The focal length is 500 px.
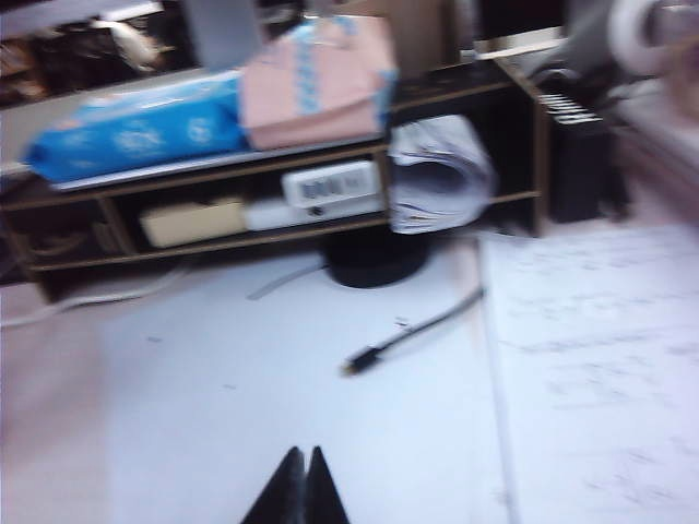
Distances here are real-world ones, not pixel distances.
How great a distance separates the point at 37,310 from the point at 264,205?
259mm

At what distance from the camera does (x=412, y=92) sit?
1.676ft

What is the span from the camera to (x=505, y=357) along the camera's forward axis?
1.044 feet

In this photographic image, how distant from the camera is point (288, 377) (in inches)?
13.53

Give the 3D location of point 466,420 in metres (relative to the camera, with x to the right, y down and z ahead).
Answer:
(0.063, 0.092, 0.284)

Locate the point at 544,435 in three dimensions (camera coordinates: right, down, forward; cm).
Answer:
(10.0, 9.2, 26.4)

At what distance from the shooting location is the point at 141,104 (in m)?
0.44

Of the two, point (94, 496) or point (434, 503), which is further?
point (94, 496)

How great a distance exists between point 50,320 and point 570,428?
459 mm

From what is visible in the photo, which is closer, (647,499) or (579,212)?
(647,499)

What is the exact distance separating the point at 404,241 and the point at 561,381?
18.7 centimetres

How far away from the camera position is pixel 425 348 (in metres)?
0.34

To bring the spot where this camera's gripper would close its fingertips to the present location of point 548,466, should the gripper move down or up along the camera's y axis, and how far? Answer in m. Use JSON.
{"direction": "down", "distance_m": 0.065}

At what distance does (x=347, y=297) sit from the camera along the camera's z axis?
0.41 m

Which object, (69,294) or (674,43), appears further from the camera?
(69,294)

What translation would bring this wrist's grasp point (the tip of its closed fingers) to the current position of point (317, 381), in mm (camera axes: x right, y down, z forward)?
(-17, 45, 239)

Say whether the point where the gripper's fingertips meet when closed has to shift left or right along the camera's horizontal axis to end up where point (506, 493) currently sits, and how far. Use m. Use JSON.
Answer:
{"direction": "right", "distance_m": 0.081}

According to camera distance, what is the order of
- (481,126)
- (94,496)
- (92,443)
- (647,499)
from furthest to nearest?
(481,126)
(92,443)
(94,496)
(647,499)

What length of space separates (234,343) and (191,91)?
234mm

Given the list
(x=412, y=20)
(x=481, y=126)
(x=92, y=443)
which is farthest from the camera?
(x=412, y=20)

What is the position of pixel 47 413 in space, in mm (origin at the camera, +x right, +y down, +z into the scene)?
(-223, 110, 360)

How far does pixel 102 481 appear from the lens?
0.971ft

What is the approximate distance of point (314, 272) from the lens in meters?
0.46

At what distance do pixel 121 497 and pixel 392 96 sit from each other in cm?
41.5

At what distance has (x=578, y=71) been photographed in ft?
1.94

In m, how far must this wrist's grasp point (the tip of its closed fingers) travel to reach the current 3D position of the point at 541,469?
0.19

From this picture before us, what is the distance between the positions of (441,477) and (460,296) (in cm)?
15.9
